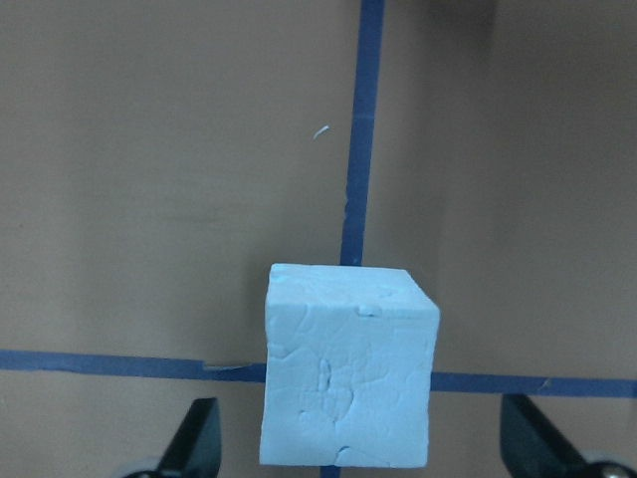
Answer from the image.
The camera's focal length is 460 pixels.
Pixel (421, 321) lies at roughly fifteen centimetres from the camera.
The picture puts pixel (420, 452) at a depth of sixteen centimetres.
The z-distance from the camera to pixel (360, 138) is twenty centimetres.
When pixel (82, 279) and pixel (366, 348) are compared by distance to the camera, the closer is pixel (366, 348).
The camera sees pixel (130, 148) at a depth of twenty centimetres.
In the real scene, pixel (619, 271) and pixel (82, 279) are separated by twenty-five centimetres, point to point.
The estimated depth of pixel (619, 271) from the camera is twenty-two centimetres.
The distance of pixel (360, 138) from pixel (366, 348) is about nine centimetres.
